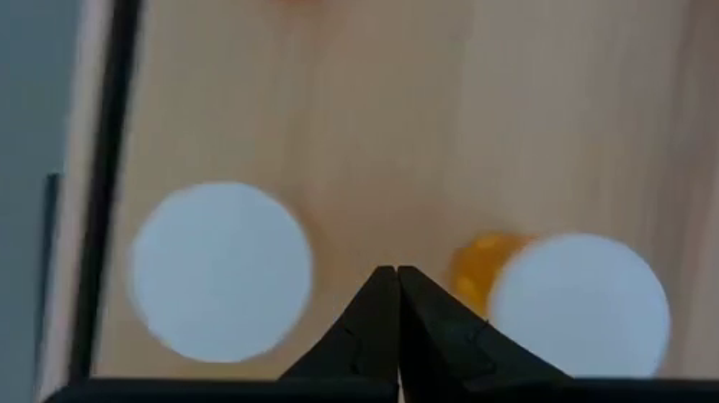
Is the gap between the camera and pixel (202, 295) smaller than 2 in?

no

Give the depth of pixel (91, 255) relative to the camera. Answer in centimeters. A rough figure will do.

18 cm

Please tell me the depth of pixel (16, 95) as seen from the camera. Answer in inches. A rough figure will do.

28 in

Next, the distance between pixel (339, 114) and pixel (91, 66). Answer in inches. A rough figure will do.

4 in

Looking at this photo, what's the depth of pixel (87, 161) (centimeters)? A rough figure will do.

18 cm

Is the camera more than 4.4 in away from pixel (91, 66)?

yes

